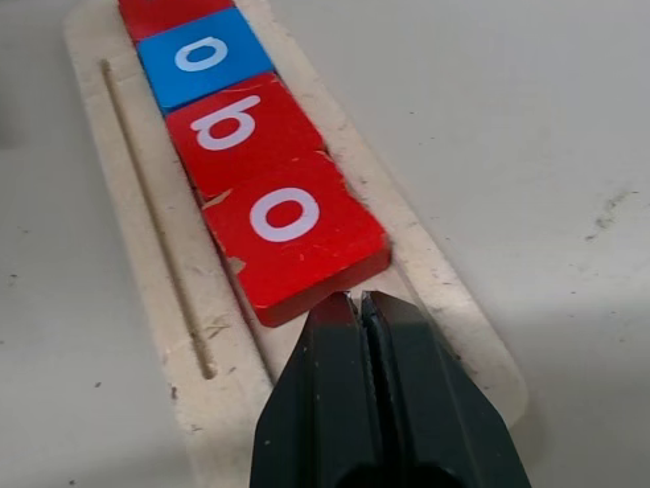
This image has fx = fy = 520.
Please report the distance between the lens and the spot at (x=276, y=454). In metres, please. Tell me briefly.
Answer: Around 0.062 m.
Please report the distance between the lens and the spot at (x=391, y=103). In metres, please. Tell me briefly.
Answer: Around 0.136 m.
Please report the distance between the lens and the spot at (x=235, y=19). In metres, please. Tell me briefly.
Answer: Around 0.147 m.
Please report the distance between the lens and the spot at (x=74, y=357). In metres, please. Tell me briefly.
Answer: Around 0.107 m.
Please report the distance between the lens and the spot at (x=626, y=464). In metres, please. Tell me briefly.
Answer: Around 0.088 m.
